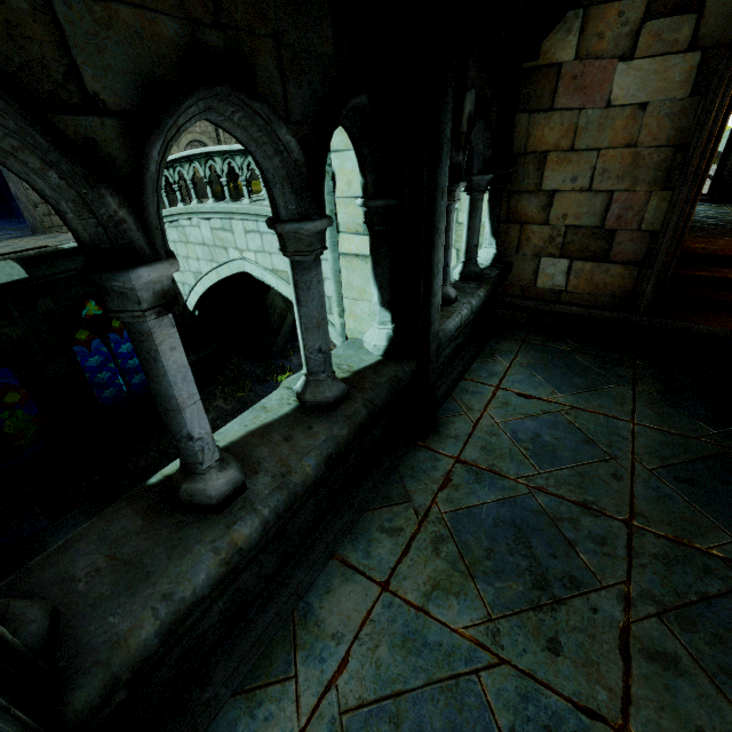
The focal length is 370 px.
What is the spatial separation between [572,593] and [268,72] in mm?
3350

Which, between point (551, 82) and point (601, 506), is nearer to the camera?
point (601, 506)

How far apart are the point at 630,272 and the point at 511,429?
3.08 metres

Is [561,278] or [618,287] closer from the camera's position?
[618,287]

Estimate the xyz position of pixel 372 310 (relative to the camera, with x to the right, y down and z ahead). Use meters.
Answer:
(0.06, -0.49, 3.23)

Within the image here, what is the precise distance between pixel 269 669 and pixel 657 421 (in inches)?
160

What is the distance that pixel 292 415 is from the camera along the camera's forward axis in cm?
256

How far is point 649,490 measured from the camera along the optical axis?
119 inches

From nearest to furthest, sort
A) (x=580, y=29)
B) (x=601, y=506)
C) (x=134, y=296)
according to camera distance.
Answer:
(x=134, y=296) → (x=601, y=506) → (x=580, y=29)

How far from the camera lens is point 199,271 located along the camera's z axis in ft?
35.1

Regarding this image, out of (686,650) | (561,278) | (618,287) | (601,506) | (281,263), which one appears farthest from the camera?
(281,263)

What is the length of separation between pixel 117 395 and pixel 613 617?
33.4m

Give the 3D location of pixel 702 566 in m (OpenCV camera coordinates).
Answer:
(2.28, 1.36, 2.47)

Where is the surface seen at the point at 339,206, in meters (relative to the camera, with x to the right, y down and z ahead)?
(-0.22, -1.30, 2.99)

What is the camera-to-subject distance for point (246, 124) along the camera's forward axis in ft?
5.30

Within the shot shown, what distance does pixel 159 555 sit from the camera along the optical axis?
1.70 m

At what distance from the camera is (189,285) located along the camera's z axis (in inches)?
446

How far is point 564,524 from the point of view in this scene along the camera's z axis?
9.18 feet

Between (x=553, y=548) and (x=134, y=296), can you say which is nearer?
(x=134, y=296)

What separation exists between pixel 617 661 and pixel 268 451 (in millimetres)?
2316

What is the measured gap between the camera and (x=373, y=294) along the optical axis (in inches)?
123

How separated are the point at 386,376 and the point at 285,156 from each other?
5.54 ft

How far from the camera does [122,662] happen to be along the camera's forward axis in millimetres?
1377
